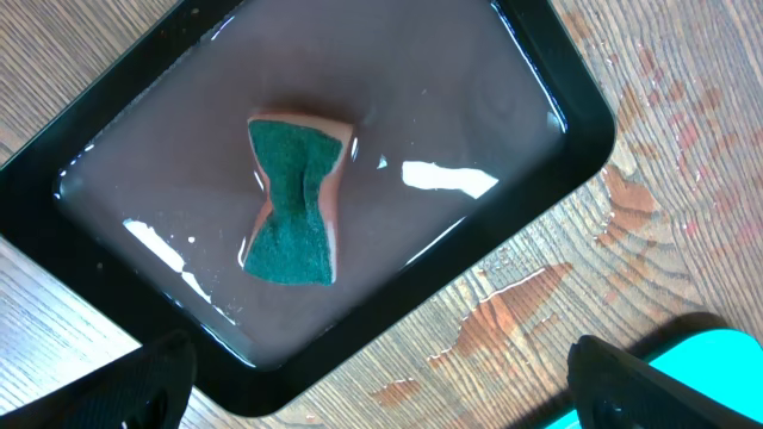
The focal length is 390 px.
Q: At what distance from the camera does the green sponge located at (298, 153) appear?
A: 8.0 in.
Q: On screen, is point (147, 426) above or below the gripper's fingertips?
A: Below.
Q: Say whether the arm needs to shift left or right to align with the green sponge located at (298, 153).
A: Left.
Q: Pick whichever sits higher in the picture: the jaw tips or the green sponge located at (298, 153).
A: The green sponge located at (298, 153).
